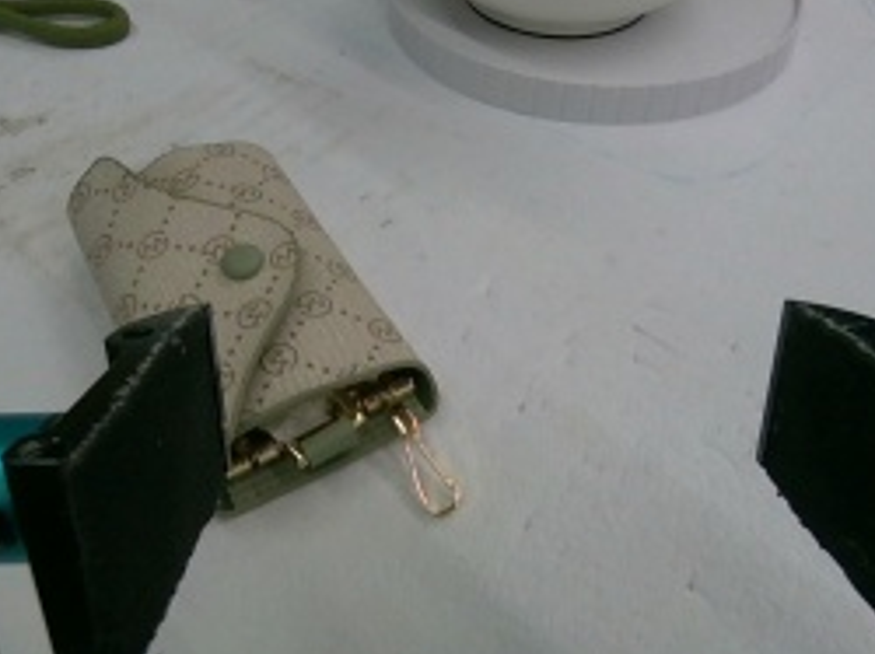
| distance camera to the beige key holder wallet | 0.168 metres |
